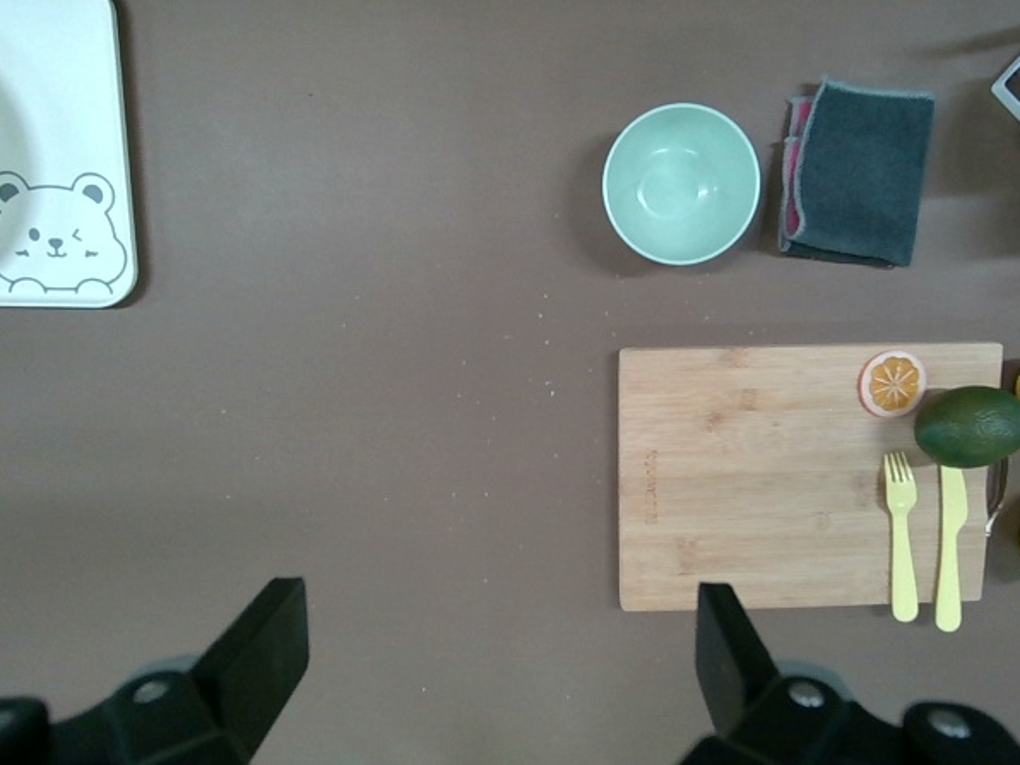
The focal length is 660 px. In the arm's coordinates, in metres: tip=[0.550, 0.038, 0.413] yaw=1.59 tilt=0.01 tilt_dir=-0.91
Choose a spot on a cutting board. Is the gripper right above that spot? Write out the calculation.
Cutting board: pixel (750, 447)
Where the gripper would land: (538, 368)
Offset right in the picture ≈ 0.183 m
Offset up in the picture ≈ -0.071 m
Picture right, in the arm's axes = (cos(yaw), sin(yaw)) = (cos(1.59), sin(1.59)) = (-0.019, 1.000)
Picture up, in the arm's axes = (-sin(yaw), cos(yaw)) = (-1.000, -0.019)
Move = offset right × picture right + offset up × picture up = 0.183 × (-0.019, 1.000) + (-0.071) × (-1.000, -0.019) = (0.068, 0.184) m
Target = tip + move = (0.550, 0.038) + (0.068, 0.184) = (0.618, 0.222) m
Distance to move = √(0.068² + 0.184²) = 0.196 m
Lined up (within 0.02 m)? 0.196 ≥ 0.02, so no
